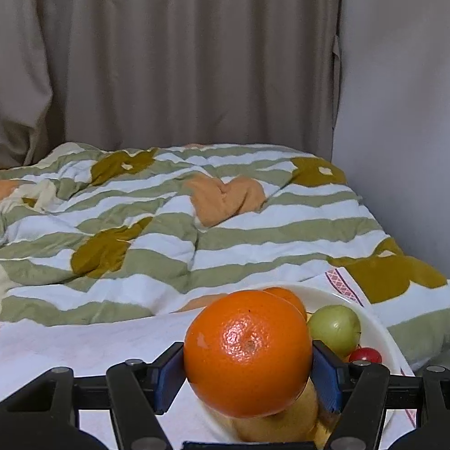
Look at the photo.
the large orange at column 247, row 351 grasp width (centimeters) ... 5
